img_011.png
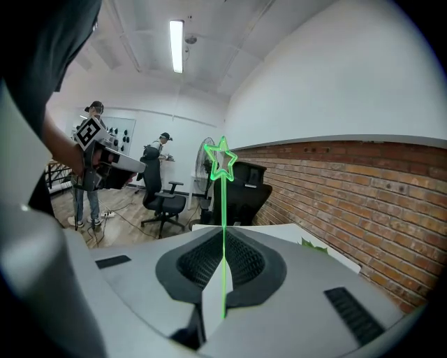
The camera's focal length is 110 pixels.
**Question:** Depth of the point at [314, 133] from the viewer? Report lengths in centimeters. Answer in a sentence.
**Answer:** From the viewpoint of this photo, the point at [314, 133] is 58 centimetres away.

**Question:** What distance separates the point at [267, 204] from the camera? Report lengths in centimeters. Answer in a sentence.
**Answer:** Measured from the camera, the point at [267, 204] is 110 centimetres away.

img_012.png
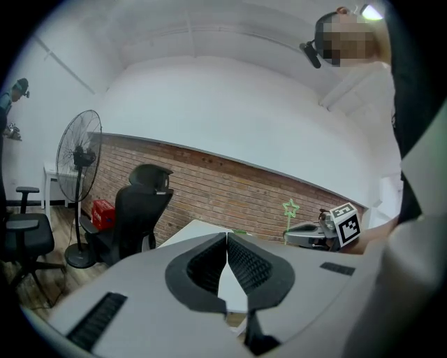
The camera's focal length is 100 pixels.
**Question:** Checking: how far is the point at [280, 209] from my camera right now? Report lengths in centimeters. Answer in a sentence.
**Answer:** The camera sees the point at [280, 209] at a depth of 108 centimetres.

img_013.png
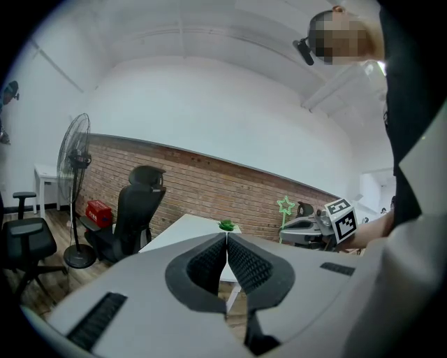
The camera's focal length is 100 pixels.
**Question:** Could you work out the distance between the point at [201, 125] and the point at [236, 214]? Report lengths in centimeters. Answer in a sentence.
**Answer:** As the crow flies, the point at [201, 125] to the point at [236, 214] is 109 centimetres.

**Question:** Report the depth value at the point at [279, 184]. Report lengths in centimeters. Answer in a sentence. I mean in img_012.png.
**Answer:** The range from the camera to the point at [279, 184] is 110 centimetres.

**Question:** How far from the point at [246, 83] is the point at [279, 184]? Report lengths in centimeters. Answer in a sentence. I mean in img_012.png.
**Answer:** The actual distance between the point at [279, 184] and the point at [246, 83] is close to 134 centimetres.

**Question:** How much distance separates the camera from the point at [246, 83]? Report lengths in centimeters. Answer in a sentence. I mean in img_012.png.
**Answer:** The point at [246, 83] appears at a camera distance of 108 centimetres.

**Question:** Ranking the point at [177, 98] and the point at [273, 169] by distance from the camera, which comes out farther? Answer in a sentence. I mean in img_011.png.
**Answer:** In terms of distance to the camera, between the point at [177, 98] and the point at [273, 169] the larger belongs to the point at [177, 98].

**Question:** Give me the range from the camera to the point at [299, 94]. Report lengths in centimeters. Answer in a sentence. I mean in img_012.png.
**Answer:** The point at [299, 94] sits 112 centimetres from the camera.

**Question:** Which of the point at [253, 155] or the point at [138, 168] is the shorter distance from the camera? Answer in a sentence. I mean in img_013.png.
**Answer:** Out of the point at [253, 155] and the point at [138, 168], closest to the camera is the point at [138, 168].

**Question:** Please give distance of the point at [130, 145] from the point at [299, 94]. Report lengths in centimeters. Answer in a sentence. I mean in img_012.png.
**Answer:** The segment joining the point at [130, 145] and the point at [299, 94] has a length of 249 centimetres.

